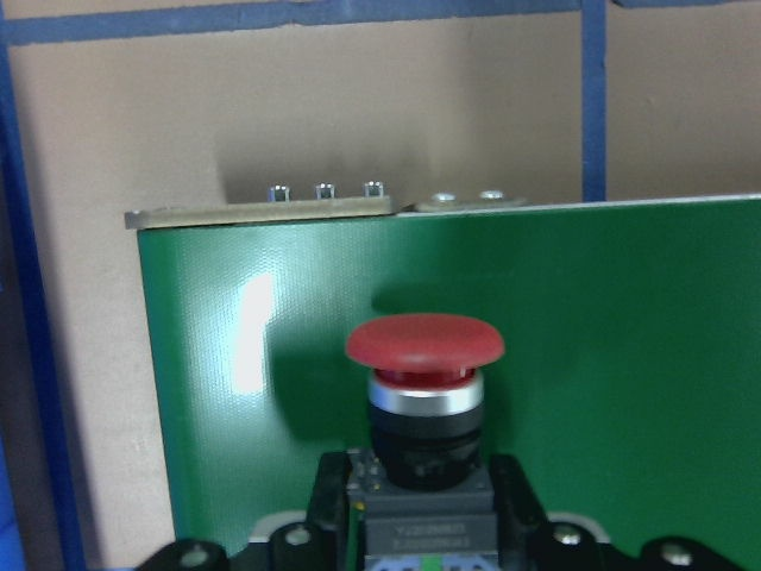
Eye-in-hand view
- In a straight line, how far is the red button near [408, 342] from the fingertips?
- The fingertips are 4.7 cm from the red button near [408, 342].
